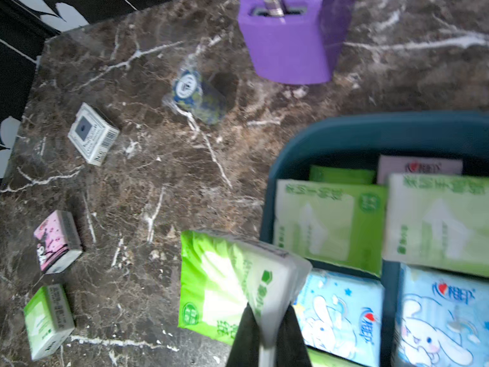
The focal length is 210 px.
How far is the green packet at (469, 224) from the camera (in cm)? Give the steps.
Physical size ~ 5.0 cm
Edge pixels: (465, 273), (473, 177)
Apparent size = sqrt((473 - 465)**2 + (273 - 177)**2) = 96 px
Distance from the camera = focal length * physical size / apparent size = 210 * 5.0 / 96 = 10.9 cm
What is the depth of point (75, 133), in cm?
35.9
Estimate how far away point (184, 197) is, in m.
0.27
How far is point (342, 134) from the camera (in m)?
0.16
